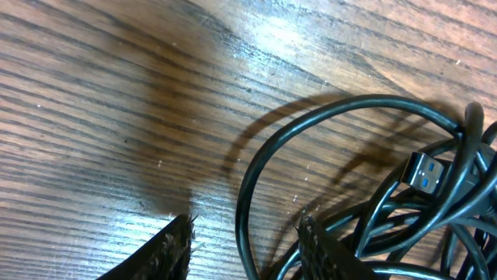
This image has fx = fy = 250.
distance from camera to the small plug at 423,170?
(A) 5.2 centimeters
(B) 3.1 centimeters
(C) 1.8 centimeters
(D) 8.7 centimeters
(D) 8.7 centimeters
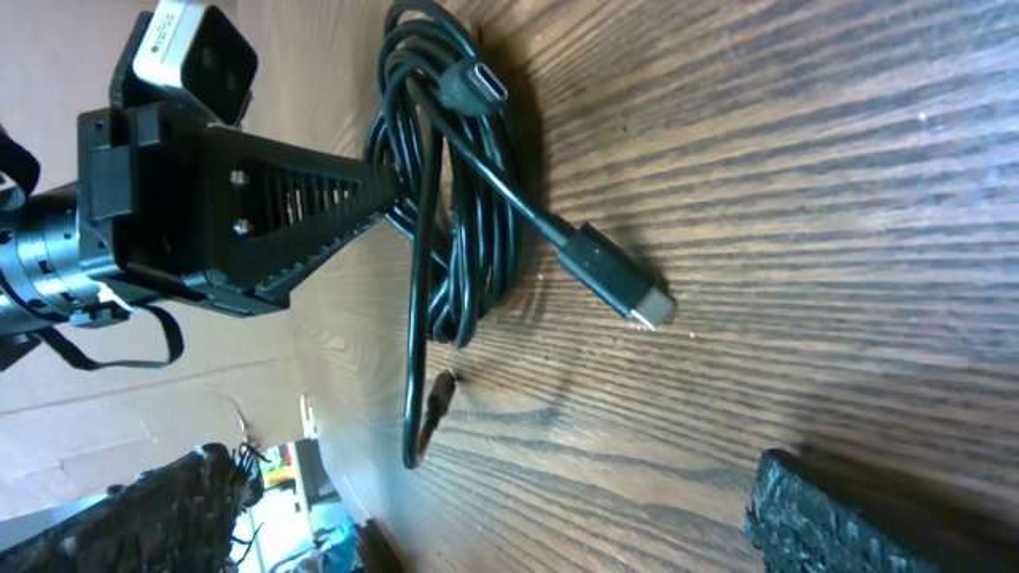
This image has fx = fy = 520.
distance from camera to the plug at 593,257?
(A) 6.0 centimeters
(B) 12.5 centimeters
(B) 12.5 centimeters
